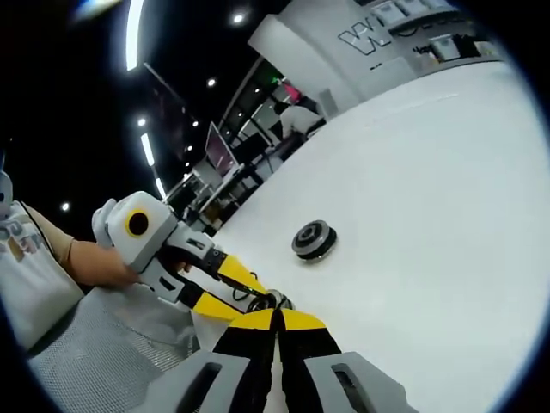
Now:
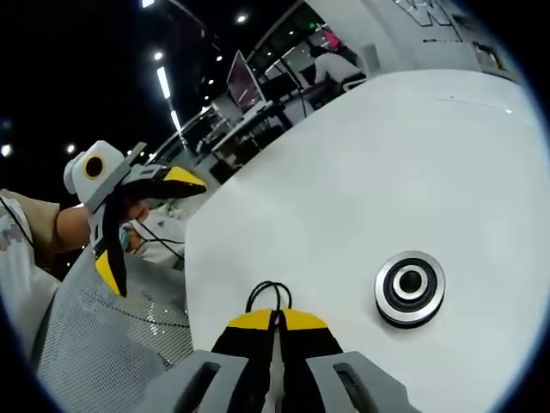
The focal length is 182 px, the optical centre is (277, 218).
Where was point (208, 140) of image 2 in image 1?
[193, 206]
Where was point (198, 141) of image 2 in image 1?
[184, 208]
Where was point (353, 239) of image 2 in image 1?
[291, 234]
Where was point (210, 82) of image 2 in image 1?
[190, 148]
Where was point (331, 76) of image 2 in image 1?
[296, 128]
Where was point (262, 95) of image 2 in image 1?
[235, 160]
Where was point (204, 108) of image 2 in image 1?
[186, 175]
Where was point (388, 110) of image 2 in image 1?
[328, 150]
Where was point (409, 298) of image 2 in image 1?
[306, 239]
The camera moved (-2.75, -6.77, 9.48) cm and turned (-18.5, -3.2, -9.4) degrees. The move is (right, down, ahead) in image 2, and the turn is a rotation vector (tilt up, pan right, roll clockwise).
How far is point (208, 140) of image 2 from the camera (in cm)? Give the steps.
Same point in image 1: (193, 206)
Lens distortion: too large to triangulate
Depth ≈ 314.2 cm
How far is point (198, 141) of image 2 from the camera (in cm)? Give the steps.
Same point in image 1: (184, 208)
Lens distortion: too large to triangulate
Depth ≈ 318.6 cm
